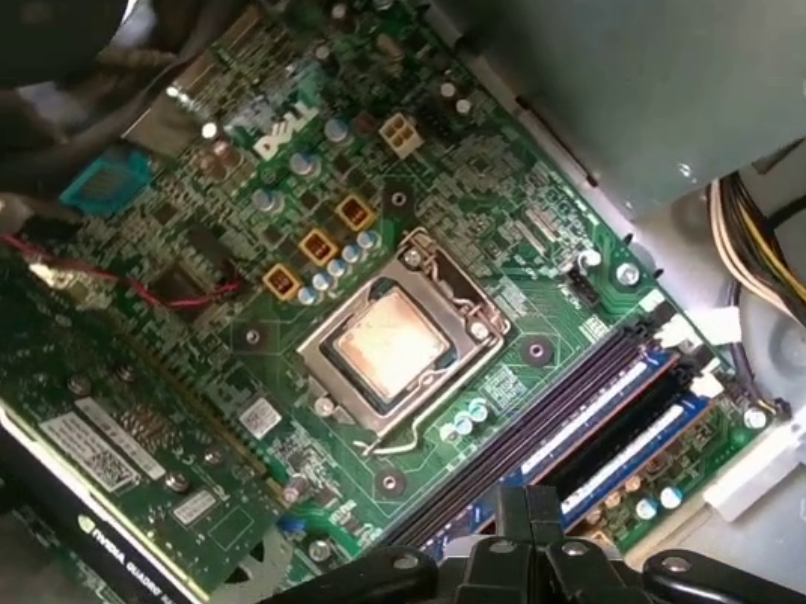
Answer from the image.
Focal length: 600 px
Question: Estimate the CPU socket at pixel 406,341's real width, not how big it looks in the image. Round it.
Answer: 7 centimetres

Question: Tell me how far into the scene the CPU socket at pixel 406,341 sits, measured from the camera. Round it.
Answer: 22 centimetres

